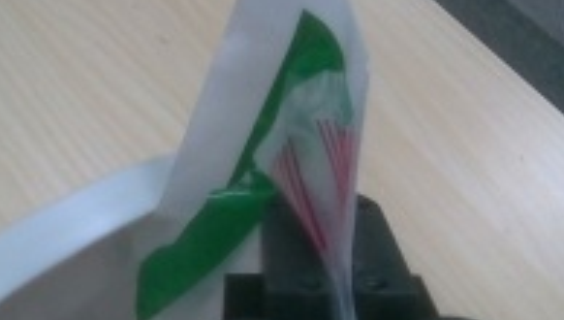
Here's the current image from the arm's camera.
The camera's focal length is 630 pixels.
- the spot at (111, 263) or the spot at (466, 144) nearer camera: The spot at (111, 263)
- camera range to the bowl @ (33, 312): 116 mm
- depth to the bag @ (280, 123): 105 mm
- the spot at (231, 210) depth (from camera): 112 mm
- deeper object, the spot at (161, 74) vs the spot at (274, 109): The spot at (161, 74)
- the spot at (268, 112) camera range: 106 mm
